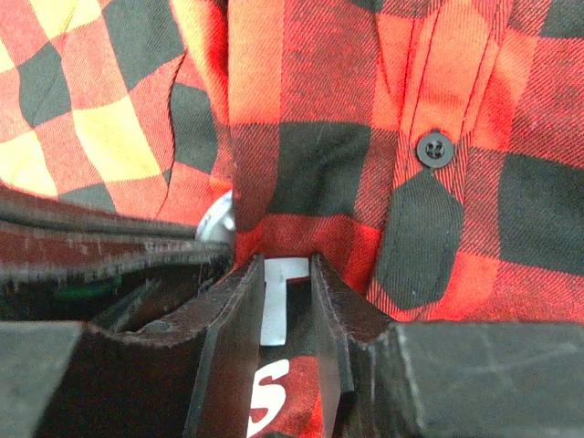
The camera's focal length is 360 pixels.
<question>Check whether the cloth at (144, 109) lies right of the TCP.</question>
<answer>No</answer>
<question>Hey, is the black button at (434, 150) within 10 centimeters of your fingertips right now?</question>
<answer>Yes</answer>
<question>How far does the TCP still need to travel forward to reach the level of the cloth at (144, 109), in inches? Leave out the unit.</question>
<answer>2.5</answer>
